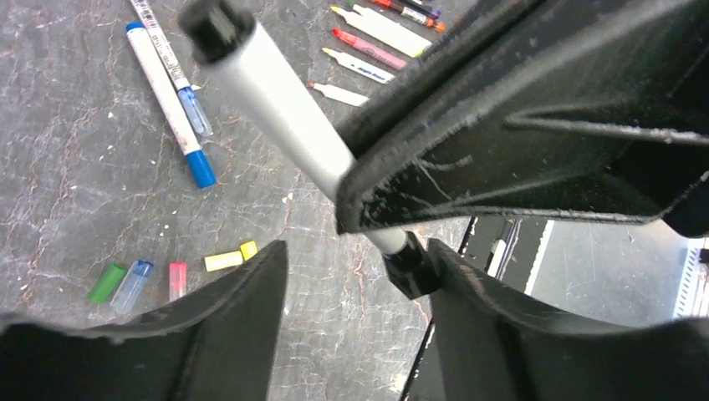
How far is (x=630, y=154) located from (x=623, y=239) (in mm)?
598

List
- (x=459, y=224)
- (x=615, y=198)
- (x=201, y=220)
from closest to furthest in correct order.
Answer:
(x=615, y=198) < (x=201, y=220) < (x=459, y=224)

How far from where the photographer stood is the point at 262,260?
0.115 m

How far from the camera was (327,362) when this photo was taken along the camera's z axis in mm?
360

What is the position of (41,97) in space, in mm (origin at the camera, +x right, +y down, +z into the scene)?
(-244, -80, 273)

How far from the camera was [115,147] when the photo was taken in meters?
0.292

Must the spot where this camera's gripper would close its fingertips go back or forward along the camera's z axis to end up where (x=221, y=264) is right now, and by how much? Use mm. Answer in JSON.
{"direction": "forward", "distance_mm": 166}

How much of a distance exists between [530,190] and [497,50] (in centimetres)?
3.6

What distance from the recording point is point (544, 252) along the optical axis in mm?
492

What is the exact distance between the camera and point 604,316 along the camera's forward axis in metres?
0.539

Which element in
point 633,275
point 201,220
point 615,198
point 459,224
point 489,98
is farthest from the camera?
point 633,275

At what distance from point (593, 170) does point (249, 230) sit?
29.4 centimetres

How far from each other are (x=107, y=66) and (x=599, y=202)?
1.155 ft

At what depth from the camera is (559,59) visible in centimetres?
5.8

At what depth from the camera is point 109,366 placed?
0.155ft

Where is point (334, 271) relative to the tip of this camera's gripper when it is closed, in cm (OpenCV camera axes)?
(-2.4, 5.2, 21.8)

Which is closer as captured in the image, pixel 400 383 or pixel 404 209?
pixel 404 209

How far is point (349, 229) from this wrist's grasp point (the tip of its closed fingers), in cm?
7.3

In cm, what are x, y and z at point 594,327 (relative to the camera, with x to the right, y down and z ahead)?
(4.2, 2.3, 6.4)

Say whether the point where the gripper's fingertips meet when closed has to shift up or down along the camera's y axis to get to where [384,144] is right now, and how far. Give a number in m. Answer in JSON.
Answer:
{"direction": "up", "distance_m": 0.029}

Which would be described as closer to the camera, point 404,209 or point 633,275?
point 404,209

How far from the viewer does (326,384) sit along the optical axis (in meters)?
0.358

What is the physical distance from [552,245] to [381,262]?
267 millimetres

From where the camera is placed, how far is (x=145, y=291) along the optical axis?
29.6 centimetres

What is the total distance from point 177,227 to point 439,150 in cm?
29.9

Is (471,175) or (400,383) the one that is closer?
(471,175)

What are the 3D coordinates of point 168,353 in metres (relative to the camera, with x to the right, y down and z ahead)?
(-0.029, 0.023, 0.055)
